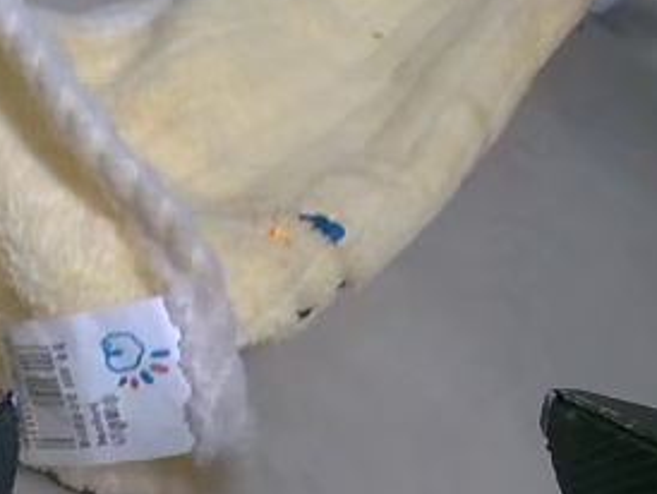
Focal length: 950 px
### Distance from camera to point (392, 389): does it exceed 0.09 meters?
Yes

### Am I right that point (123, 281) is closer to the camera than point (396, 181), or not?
Yes

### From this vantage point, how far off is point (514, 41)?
~0.325 meters

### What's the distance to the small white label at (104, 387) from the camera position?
~0.136 meters

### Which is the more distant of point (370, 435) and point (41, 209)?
Point (370, 435)

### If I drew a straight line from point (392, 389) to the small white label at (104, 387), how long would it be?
~0.088 meters

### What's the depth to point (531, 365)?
~0.250 meters

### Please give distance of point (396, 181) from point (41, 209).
~0.115 meters

